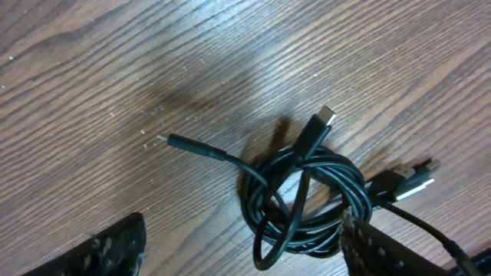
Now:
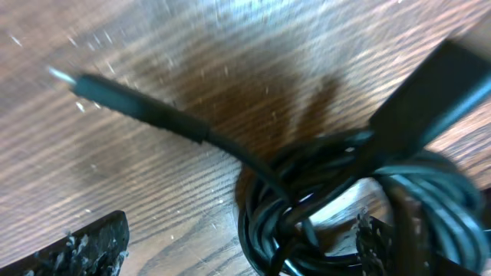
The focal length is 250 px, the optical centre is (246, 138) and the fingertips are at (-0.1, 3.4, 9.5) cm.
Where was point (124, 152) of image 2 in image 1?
[170, 170]
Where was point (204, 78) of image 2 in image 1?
[215, 124]
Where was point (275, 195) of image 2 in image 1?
[259, 184]
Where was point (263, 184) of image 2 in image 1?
[253, 180]
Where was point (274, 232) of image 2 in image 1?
[261, 206]
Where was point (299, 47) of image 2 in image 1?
[265, 104]
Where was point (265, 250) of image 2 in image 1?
[257, 217]
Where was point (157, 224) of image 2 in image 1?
[190, 213]
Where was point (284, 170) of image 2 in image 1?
[263, 171]
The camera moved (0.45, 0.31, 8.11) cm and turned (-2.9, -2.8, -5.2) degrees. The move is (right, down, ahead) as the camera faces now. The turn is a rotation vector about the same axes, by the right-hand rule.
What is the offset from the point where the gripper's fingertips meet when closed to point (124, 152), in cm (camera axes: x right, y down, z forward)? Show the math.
Match in image 1: (170, 170)
Lens distortion: small
Without the rotation = (170, 170) rotated by (2.9, 2.8, 5.2) degrees = (181, 151)
Parallax in x = 181 − 124 = 57 px
Pixels from centre = 181 − 246 = -65 px
Depth = (focal length × move right − pixels from centre × move ahead) ÷ parallax = (250 × 0.45 − (-65) × 8.11) ÷ 57 = (112.5 − (-527.15)) ÷ 57 = 639.65 ÷ 57 = 11.2 cm
Right of the camera = (x − centre x) × depth ÷ focal length = (124 − 246) × 11.2 ÷ 250 = -5.5 cm
Down from the camera = (y − centre y) × depth ÷ focal length = (152 − 138) × 11.2 ÷ 250 = 0.6 cm
From the fingertips = (right, down, depth) − fingertips = (-5.5, 0.6, 11.2) − (-0.1, 3.4, 9.5) = (-5.4, -2.8, 1.7) cm
Between the fingers? no
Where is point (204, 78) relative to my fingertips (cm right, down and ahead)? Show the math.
Match in image 1: (215, 124)
Lens distortion: small
Without the rotation = (215, 124) rotated by (2.9, 2.8, 5.2) degrees = (229, 109)
Parallax in y = 109 − 78 = 31 px
Pixels from centre = 109 − 138 = -29 px
Depth = (focal length × move down − pixels from centre × move ahead) ÷ parallax = (250 × 0.31 − (-29) × 8.11) ÷ 31 = (77.5 − (-235.19)) ÷ 31 = 312.69 ÷ 31 = 10.1 cm
Right of the camera = (x − centre x) × depth ÷ focal length = (204 − 246) × 10.1 ÷ 250 = -1.7 cm
Down from the camera = (y − centre y) × depth ÷ focal length = (78 − 138) × 10.1 ÷ 250 = -2.4 cm
From the fingertips = (right, down, depth) − fingertips = (-1.7, -2.4, 10.1) − (-0.1, 3.4, 9.5) = (-1.6, -5.8, 0.6) cm
Between the fingers? no
